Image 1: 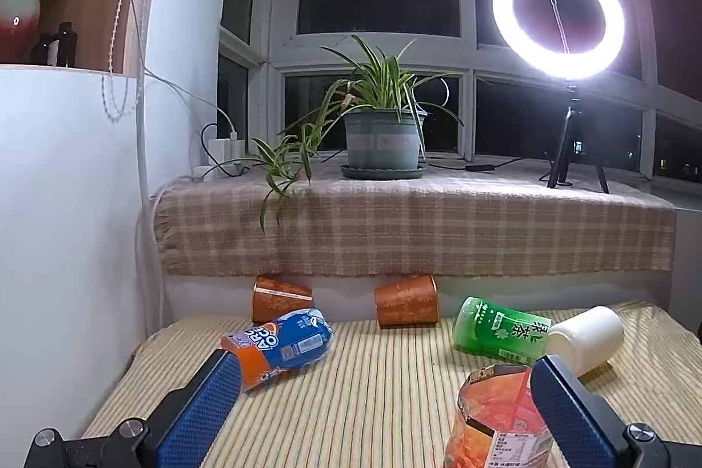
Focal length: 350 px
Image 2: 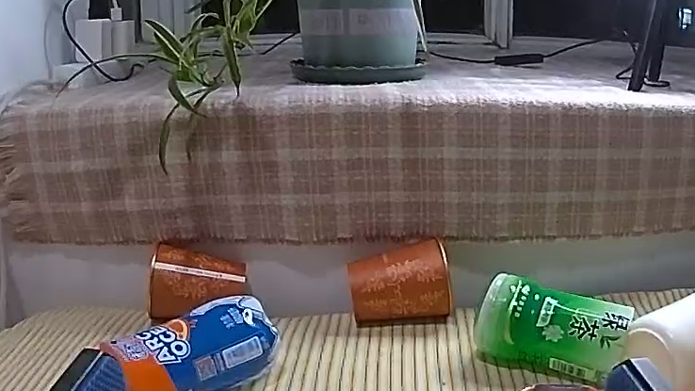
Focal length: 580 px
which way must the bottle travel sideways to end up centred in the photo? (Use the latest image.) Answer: left
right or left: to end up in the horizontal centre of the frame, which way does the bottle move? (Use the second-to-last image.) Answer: left
